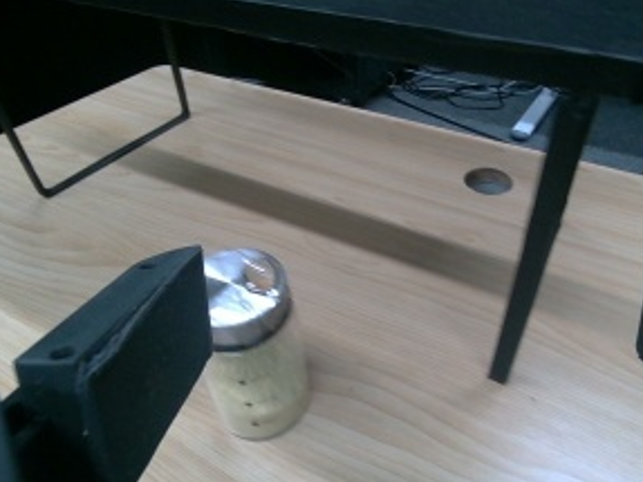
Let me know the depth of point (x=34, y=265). 43.0 centimeters.
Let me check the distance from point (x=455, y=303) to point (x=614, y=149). 167.1 centimeters.
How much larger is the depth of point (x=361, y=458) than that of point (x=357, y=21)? 6.8 centimeters.
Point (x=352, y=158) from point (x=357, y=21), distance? 31.7 centimeters.
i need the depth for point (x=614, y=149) 166.3 centimeters.
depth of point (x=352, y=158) 52.7 centimeters.
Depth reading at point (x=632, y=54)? 16.0 centimeters.
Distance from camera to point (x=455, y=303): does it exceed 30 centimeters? Yes.
